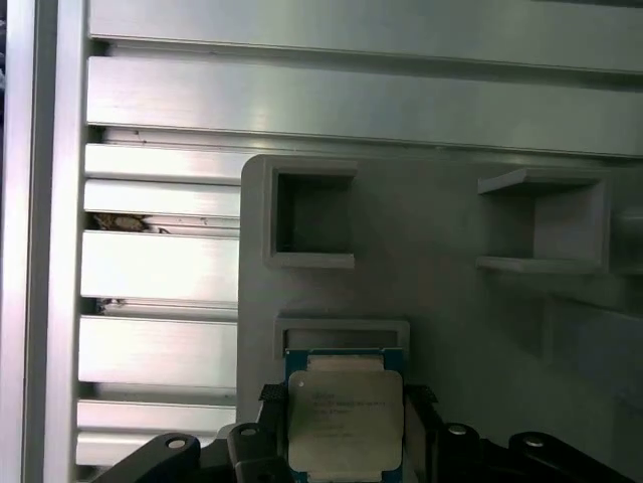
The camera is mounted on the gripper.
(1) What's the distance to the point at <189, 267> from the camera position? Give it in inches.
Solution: 7.2 inches
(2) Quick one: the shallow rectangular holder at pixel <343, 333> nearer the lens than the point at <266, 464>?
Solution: no
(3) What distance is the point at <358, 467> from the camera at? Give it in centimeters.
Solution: 14.0 centimeters
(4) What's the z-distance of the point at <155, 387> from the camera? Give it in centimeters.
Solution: 18.6 centimeters
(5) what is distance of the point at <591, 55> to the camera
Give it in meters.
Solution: 0.186 meters
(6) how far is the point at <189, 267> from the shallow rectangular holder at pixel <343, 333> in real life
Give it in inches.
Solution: 3.0 inches
